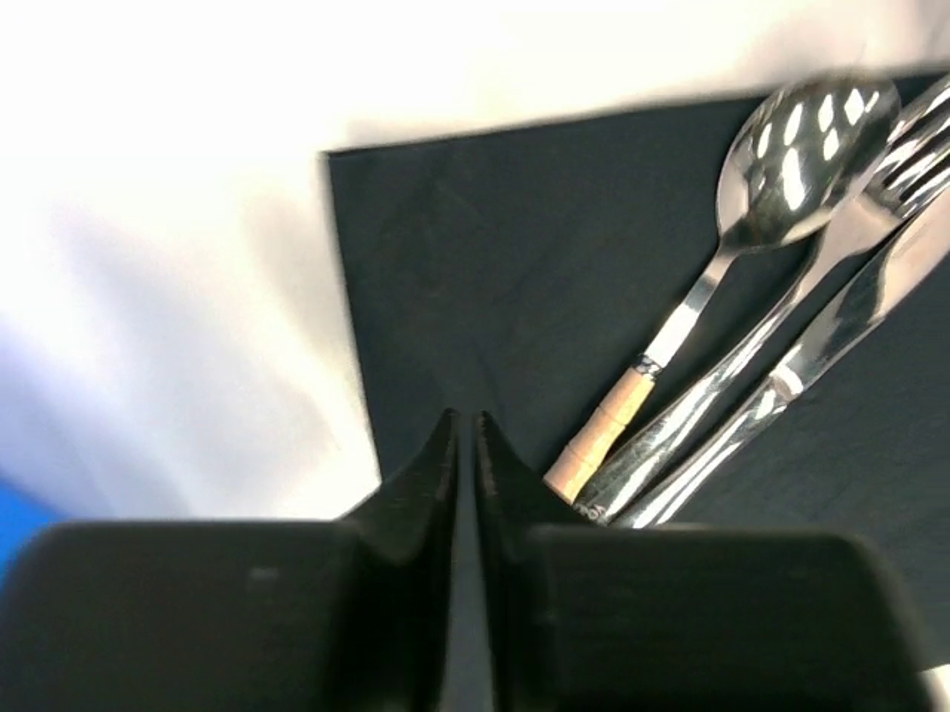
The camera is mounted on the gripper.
(1) To protect a centred gripper from the spoon at column 806, row 152, on which side should a bumper pad go, right or left?
Solution: right
(2) Does the spoon at column 806, row 152 lie within pixel columns 0 to width / 2?
Solution: no
(3) If a spotlight crossed the photo starting at the right edge, would it light the silver knife at column 918, row 248 after or before lighting the centre?
Solution: before
(4) Suppose the picture is rotated 270 degrees counterclockwise. Is the silver fork at column 909, row 178 then in the top or bottom half?
Solution: bottom
